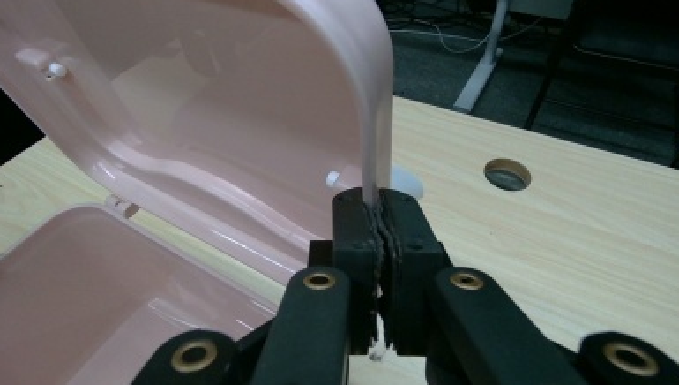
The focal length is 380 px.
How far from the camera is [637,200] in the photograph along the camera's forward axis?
390mm

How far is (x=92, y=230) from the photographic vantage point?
0.258m

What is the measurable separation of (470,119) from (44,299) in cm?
46.1

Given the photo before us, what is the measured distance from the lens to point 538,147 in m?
0.447

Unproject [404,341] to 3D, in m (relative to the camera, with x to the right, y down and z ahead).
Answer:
(0.014, 0.031, 0.080)

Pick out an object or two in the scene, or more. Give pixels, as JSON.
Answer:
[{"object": "lid", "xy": [230, 98]}]

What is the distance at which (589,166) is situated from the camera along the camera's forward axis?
0.424 m

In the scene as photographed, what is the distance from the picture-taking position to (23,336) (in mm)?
250

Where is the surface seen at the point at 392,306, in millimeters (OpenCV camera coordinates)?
(11, 24, 80)

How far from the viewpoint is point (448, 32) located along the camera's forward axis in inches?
74.47

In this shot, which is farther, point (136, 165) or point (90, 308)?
point (90, 308)

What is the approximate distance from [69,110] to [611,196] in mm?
469

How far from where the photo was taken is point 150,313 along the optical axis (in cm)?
32.7

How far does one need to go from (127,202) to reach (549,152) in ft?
1.404

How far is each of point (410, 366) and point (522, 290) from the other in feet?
0.397

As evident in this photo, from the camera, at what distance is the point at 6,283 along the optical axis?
0.749ft

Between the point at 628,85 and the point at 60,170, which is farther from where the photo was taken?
the point at 628,85

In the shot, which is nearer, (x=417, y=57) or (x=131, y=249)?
(x=131, y=249)
